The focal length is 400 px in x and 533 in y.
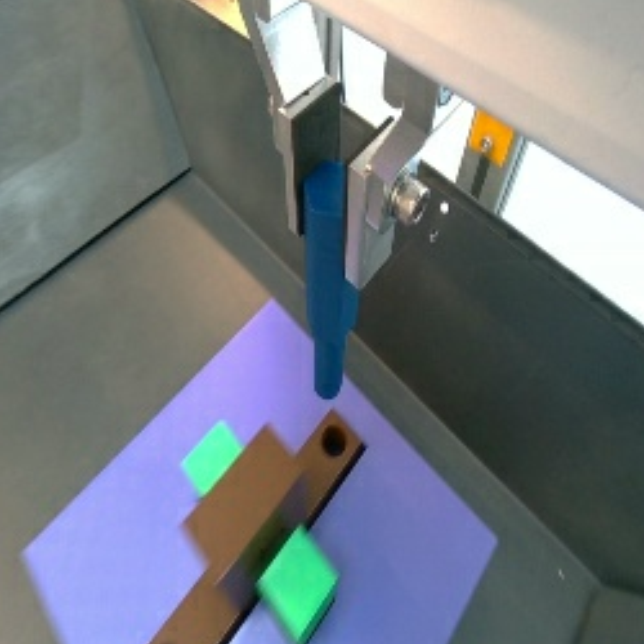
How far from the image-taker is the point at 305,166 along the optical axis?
0.147 metres

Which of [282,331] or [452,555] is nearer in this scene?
[452,555]

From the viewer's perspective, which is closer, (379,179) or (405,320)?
(379,179)

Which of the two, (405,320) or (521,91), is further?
(405,320)

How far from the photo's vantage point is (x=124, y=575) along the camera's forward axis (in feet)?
0.854

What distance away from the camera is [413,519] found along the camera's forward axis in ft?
0.927

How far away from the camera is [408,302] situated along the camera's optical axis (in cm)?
36.1

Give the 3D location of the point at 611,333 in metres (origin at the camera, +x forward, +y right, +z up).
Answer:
(0.260, 0.186, -0.006)

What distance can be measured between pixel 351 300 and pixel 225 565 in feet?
0.374

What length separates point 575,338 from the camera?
276 mm

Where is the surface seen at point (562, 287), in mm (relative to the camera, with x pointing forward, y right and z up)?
(272, 163, 18)

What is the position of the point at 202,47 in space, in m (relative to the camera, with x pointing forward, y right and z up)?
(0.427, -0.129, 0.222)

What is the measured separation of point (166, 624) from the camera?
0.789ft

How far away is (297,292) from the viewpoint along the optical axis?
17.27 inches

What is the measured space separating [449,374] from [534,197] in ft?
0.455

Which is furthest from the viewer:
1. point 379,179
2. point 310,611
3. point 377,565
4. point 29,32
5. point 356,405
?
point 29,32

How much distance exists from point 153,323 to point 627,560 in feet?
1.436

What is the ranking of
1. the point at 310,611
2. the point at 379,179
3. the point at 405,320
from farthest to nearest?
the point at 405,320 → the point at 310,611 → the point at 379,179

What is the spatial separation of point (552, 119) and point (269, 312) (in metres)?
0.307

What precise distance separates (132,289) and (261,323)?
0.175m

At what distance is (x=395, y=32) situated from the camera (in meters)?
0.077

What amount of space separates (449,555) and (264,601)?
0.126 metres

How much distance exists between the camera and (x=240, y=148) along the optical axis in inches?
17.34
